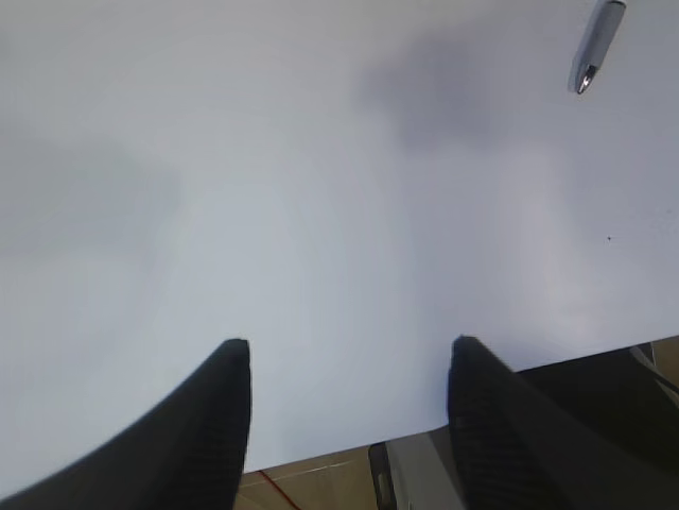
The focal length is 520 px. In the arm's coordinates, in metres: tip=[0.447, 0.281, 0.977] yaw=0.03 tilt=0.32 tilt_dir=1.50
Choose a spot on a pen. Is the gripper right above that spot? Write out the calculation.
Pen: at (609, 18)
Spot straight below the gripper: (334, 272)
Offset right in the image ≈ 0.162 m
Offset up in the image ≈ 0.152 m
Image right, in the arm's axes = (cos(yaw), sin(yaw)) = (cos(0.03), sin(0.03)) = (1.000, 0.030)
Image up, in the arm's axes = (-sin(yaw), cos(yaw)) = (-0.030, 1.000)
Move = offset right * image right + offset up * image up = 0.162 * (1.000, 0.030) + 0.152 * (-0.030, 1.000) = (0.157, 0.157) m
Target = tip + move = (0.447, 0.281) + (0.157, 0.157) = (0.604, 0.438) m
Length of the move = sqrt(0.157^2 + 0.157^2) = 0.222 m
Lined up (within 0.02 m)? 0.222 >= 0.02, so no
